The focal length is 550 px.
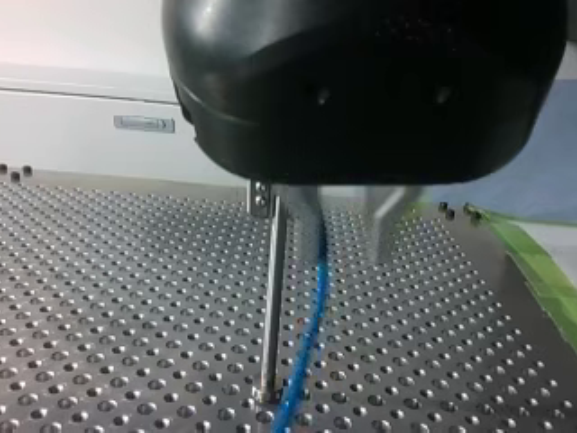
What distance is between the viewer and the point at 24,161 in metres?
1.131

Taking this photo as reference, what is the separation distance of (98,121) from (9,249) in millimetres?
708

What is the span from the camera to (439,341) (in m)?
0.364

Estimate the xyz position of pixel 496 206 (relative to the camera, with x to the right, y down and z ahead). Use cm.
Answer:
(29.5, -1.4, 77.2)

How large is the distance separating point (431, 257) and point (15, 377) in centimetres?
35.3

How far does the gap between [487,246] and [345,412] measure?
1.028ft

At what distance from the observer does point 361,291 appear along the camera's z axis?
1.391ft

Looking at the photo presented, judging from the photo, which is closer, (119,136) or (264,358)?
(264,358)

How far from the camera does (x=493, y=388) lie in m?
0.315

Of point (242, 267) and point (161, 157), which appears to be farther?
point (161, 157)

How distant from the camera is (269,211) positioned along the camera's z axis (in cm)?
25.9

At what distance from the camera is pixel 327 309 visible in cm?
39.2

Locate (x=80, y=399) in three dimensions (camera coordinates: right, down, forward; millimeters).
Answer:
(-107, 94, 282)

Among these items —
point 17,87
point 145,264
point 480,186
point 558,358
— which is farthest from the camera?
point 17,87

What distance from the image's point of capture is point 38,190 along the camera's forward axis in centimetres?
59.9

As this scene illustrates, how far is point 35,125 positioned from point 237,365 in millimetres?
956

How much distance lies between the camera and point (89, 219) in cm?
52.8
